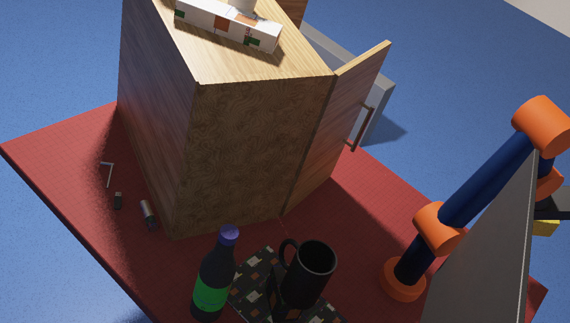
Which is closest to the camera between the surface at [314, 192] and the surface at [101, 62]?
the surface at [314, 192]
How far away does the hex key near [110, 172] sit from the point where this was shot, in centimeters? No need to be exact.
approximately 113 centimetres
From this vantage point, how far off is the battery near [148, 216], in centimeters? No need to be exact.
approximately 105 centimetres
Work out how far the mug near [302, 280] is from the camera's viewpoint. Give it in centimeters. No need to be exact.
approximately 87 centimetres
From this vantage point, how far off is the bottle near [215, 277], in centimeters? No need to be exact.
approximately 85 centimetres
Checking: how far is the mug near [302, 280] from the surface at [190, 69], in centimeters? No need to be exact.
approximately 39 centimetres
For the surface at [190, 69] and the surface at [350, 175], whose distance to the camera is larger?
the surface at [350, 175]
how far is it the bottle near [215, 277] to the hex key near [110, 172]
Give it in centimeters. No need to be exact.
approximately 42 centimetres
